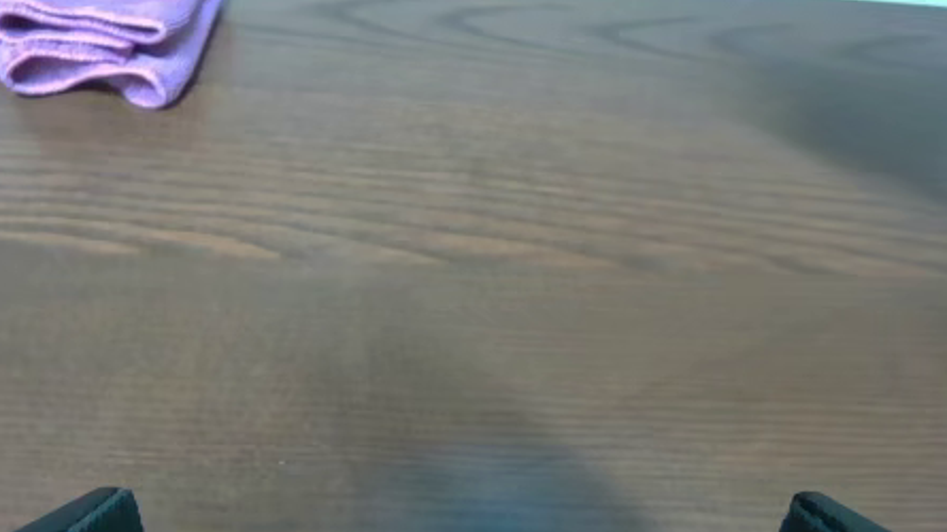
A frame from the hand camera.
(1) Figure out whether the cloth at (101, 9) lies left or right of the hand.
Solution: Left
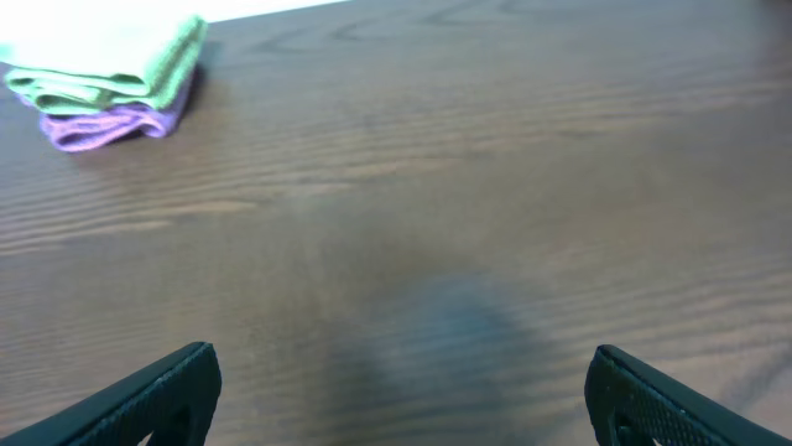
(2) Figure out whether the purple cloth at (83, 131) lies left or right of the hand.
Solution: Left
